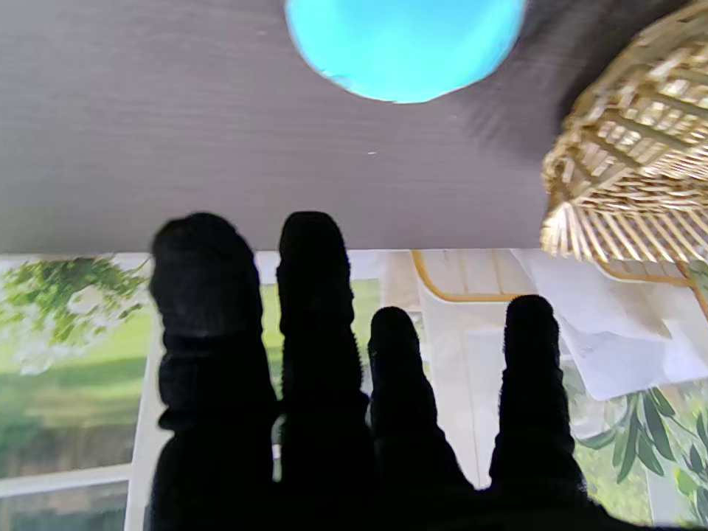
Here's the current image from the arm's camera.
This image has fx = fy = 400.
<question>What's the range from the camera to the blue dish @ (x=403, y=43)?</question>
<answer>156 millimeters</answer>
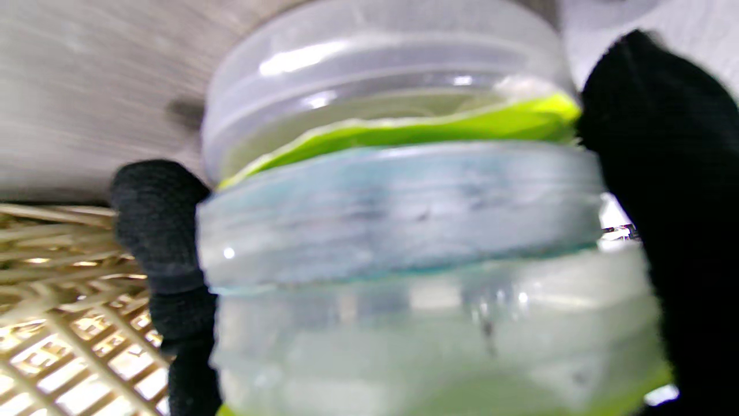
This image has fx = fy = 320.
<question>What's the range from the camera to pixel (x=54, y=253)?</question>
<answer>103 millimeters</answer>
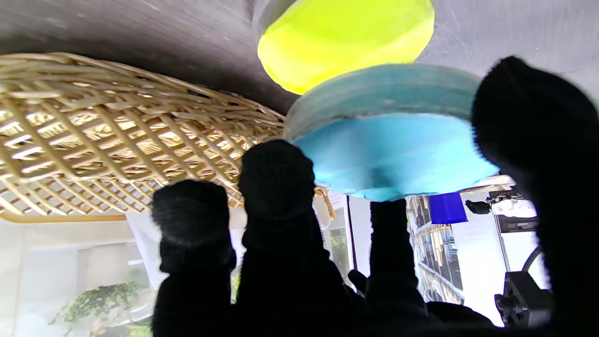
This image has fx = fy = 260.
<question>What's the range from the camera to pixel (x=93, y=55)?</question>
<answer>143 millimeters</answer>
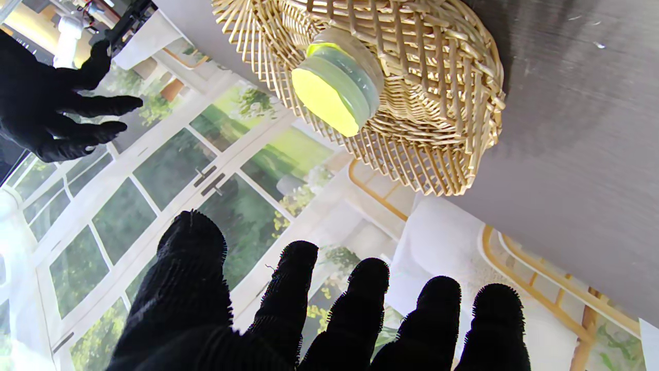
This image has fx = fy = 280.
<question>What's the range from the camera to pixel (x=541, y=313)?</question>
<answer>393 millimeters</answer>
